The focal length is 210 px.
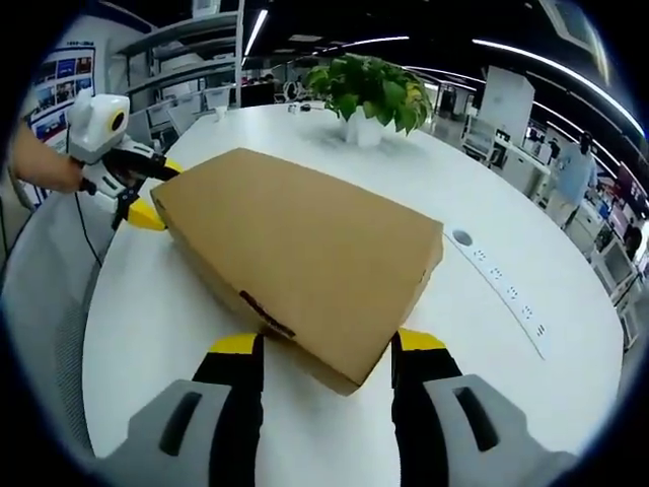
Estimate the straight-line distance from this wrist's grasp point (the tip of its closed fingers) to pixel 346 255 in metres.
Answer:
0.05

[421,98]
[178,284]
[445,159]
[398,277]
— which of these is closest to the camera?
[398,277]

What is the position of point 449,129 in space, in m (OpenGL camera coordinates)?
(3.133, 2.788, -4.210)

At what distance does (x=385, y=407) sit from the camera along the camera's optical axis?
0.443ft

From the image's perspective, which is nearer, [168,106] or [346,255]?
[346,255]

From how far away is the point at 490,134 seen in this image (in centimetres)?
202.5

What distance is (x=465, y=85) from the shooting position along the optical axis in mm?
3629

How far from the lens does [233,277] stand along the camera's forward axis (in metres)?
0.12

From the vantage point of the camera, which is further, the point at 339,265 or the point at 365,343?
the point at 339,265

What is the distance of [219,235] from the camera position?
14.3cm

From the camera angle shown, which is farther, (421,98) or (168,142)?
(168,142)

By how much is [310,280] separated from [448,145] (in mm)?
995

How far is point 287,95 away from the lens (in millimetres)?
4698

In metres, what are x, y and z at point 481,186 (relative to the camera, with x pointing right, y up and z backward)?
(0.457, 0.158, -0.493)

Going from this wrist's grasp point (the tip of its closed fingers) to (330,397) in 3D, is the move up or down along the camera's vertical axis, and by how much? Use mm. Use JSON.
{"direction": "down", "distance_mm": 75}

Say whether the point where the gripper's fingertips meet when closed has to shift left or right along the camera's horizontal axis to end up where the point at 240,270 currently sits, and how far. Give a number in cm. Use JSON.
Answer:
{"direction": "left", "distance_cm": 6.3}

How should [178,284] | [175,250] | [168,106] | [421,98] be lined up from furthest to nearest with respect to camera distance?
[168,106] → [421,98] → [175,250] → [178,284]

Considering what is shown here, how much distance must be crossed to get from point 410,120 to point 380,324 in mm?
551

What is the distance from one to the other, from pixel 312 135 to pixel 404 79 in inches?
14.12

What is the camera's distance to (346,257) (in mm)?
134

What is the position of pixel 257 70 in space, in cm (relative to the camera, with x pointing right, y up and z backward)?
(-195.5, 484.2, -446.4)

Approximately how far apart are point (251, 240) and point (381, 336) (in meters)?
0.10

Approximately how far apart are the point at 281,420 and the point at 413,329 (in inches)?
6.02

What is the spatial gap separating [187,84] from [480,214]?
5783 mm

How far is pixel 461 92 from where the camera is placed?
3821 millimetres

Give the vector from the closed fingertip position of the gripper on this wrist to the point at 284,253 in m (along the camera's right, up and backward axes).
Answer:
(-0.037, 0.047, -0.007)

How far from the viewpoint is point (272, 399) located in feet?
0.45
